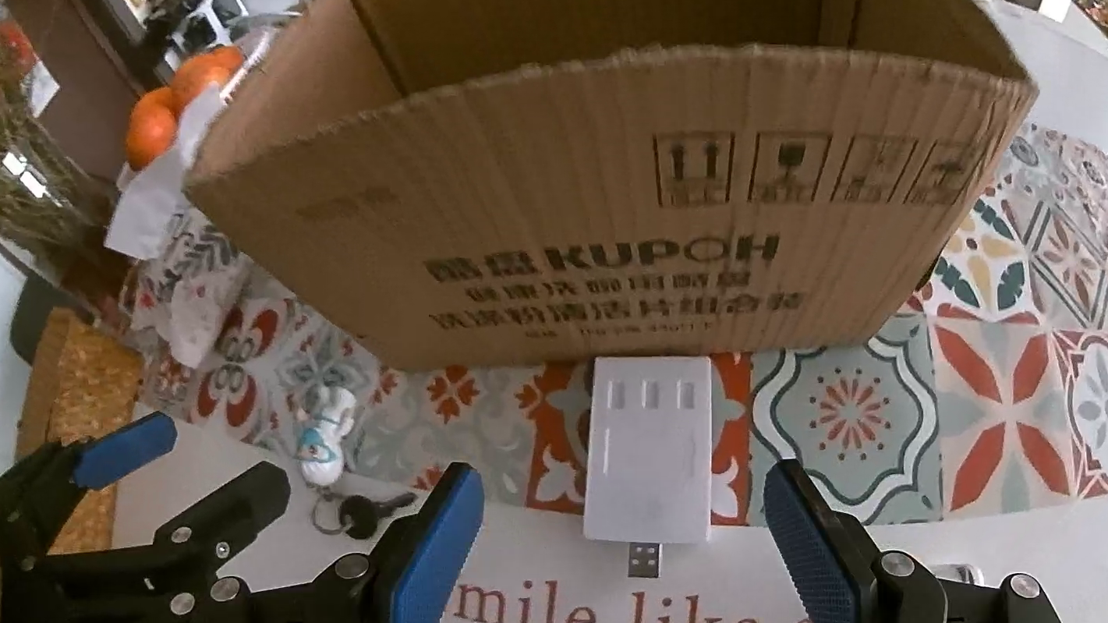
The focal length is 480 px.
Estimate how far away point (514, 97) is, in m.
0.080
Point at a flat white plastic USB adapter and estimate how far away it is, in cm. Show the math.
Pixel: (648, 457)
Edge pixels: (587, 468), (711, 468)
Apparent size = 711 − 587 = 124 px
Real size ≈ 4.8 cm
Distance from the camera = focal length × real size ÷ apparent size = 480 × 4.8 ÷ 124 = 18.6 cm
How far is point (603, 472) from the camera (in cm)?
18.1
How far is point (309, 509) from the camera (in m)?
0.203
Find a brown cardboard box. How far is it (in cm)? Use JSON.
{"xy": [614, 227], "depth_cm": 12.0}
